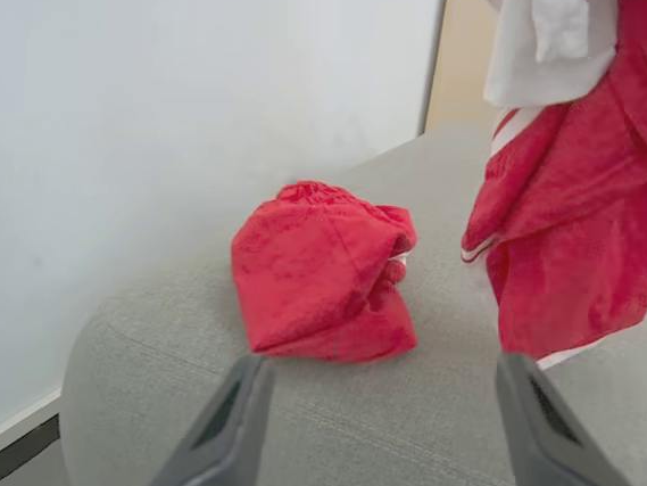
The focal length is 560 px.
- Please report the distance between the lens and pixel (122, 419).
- 43.7 cm
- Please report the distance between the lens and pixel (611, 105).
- 27.3 cm
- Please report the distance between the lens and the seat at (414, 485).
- 33.9 cm
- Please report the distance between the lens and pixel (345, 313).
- 38.4 cm
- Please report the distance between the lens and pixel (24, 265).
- 66.7 cm
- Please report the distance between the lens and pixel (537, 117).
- 29.3 cm
